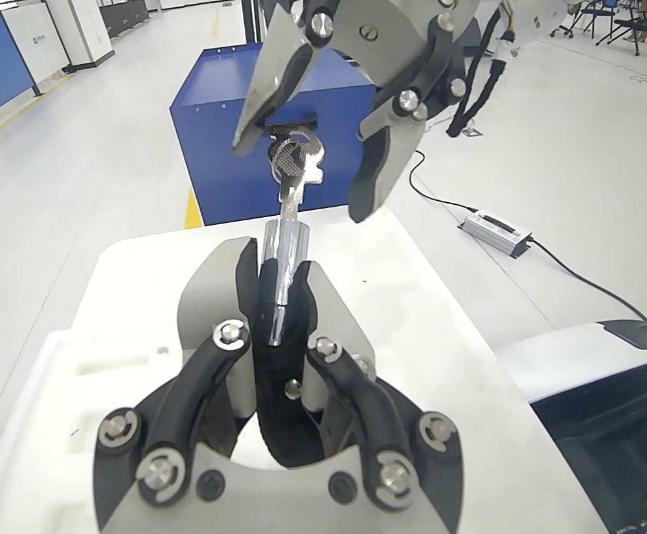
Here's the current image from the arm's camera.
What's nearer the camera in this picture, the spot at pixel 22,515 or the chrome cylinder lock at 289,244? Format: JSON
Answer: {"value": "chrome cylinder lock at 289,244"}
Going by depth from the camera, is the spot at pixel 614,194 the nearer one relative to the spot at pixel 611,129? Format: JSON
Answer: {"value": true}
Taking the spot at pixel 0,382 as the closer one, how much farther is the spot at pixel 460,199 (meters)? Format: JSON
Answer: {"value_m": 0.90}
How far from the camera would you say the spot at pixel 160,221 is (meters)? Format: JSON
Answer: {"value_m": 1.64}
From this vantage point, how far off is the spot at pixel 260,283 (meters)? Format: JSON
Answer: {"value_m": 0.12}
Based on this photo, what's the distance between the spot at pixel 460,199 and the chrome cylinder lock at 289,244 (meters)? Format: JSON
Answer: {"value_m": 1.90}
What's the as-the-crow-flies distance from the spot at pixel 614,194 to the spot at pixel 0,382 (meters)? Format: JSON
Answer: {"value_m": 3.09}
